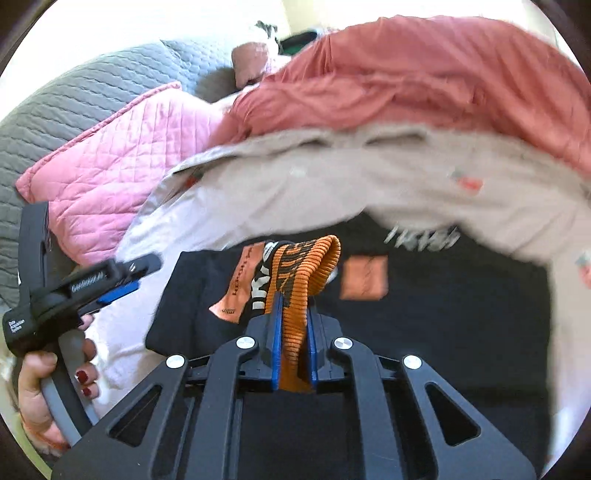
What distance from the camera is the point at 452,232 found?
234 millimetres

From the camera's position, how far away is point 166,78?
61.0 cm

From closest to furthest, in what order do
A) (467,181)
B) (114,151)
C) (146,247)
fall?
(467,181) < (146,247) < (114,151)

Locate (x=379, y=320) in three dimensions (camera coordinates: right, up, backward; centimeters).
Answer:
(8.0, -7.3, -19.3)

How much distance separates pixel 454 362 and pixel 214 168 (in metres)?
0.53

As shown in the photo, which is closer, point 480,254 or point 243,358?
point 243,358

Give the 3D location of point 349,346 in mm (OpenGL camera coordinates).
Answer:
(20, -37, -74)

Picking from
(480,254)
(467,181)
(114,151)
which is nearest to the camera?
(480,254)

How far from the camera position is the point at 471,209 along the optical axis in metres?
0.26

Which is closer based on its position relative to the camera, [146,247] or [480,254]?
[480,254]

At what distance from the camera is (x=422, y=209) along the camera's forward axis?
0.28m

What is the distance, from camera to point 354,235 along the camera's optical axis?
0.26 m

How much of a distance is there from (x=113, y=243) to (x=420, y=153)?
26.89 inches

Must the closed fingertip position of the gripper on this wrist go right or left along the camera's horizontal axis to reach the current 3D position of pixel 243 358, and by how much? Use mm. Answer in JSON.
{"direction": "left", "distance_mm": 18}

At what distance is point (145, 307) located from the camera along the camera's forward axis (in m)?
0.27

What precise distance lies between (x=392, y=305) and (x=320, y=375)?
162mm

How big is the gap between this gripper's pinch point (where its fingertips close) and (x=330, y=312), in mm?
94

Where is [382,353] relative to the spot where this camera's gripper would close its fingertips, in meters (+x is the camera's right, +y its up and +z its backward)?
(0.076, -0.060, -0.040)

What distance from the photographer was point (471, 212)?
25.2 cm

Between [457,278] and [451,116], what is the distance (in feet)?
1.45

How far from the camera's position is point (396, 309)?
0.20 m

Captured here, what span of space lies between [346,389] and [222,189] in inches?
16.98

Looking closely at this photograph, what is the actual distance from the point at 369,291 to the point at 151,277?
324 millimetres

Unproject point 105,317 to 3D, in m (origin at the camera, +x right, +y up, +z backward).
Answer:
(-0.310, -0.124, -0.262)

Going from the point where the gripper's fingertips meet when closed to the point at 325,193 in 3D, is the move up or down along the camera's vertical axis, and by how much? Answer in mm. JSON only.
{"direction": "up", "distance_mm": 115}

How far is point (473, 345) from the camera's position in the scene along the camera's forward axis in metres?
0.14

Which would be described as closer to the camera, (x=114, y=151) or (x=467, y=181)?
(x=467, y=181)
